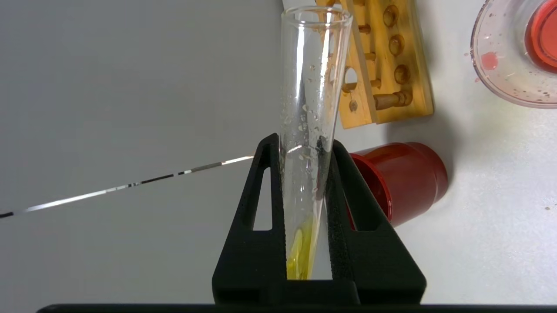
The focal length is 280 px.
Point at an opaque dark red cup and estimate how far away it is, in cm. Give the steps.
Pixel: (401, 168)
Edge pixels: (388, 144), (426, 210)
Apparent size = sqrt((426 - 388)**2 + (210 - 144)**2) = 76 px
Actual size ~ 7.1 cm
Distance from the camera = focal length * actual size / apparent size = 280 * 7.1 / 76 = 26.2 cm
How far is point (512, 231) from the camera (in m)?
0.240
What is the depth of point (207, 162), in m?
0.399
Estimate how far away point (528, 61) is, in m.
0.200
